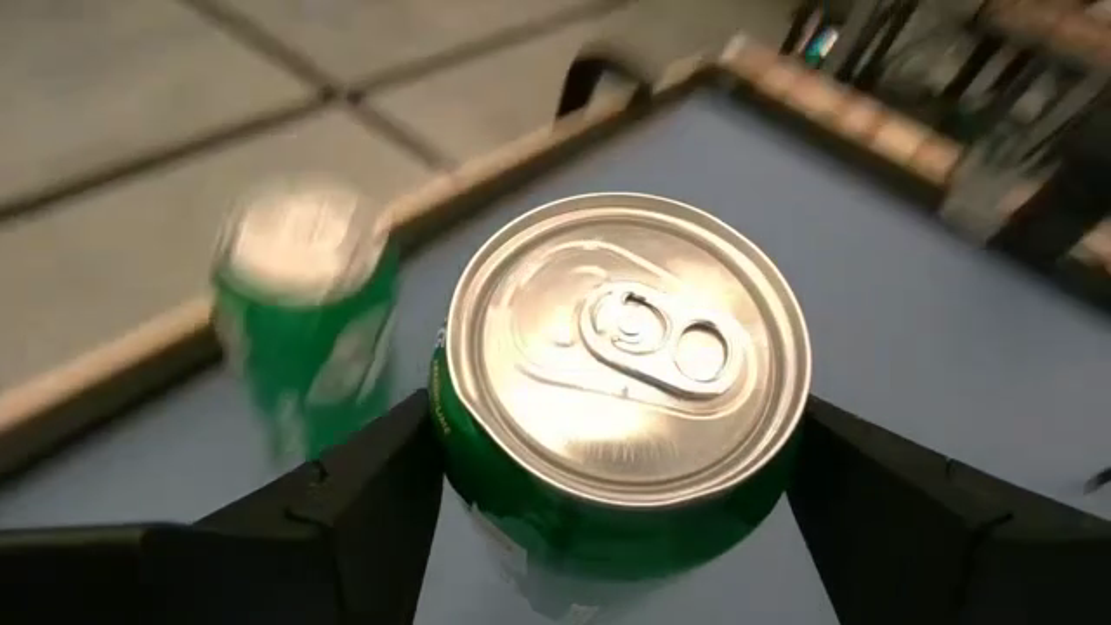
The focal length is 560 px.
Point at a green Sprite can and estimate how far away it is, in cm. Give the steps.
Position in the image: (306, 254)
Edge pixels: (214, 318), (393, 318)
Size in pixels = 393 − 214 = 179 px
Physical size ≈ 6.7 cm
Distance = focal length × physical size ÷ size in pixels = 560 × 6.7 ÷ 179 = 21.0 cm
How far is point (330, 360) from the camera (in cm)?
20.1
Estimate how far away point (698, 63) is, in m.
0.615
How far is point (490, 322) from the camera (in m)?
0.086
